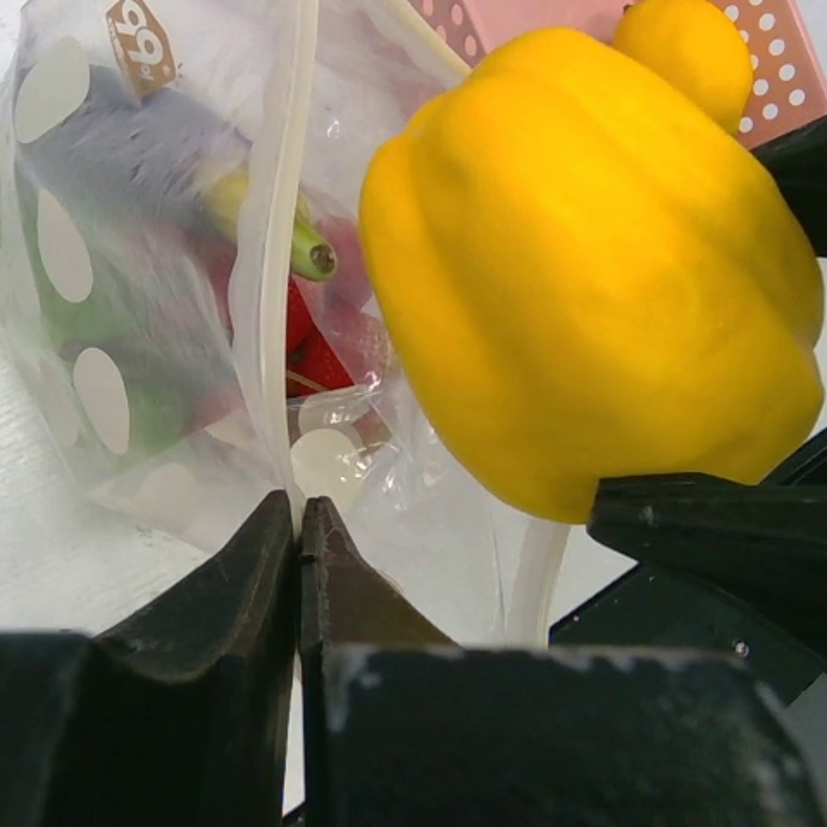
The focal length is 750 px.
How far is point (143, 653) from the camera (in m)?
0.071
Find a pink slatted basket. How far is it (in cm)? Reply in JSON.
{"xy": [781, 42], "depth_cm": 40.0}
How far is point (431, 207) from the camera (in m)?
0.132
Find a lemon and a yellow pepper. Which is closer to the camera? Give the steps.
Lemon: pixel (679, 38), depth: about 39.5 cm
Yellow pepper: pixel (593, 267), depth: about 11.6 cm
Compare the depths: 11.6 < 39.5
Closer: yellow pepper
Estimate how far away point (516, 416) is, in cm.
13.5
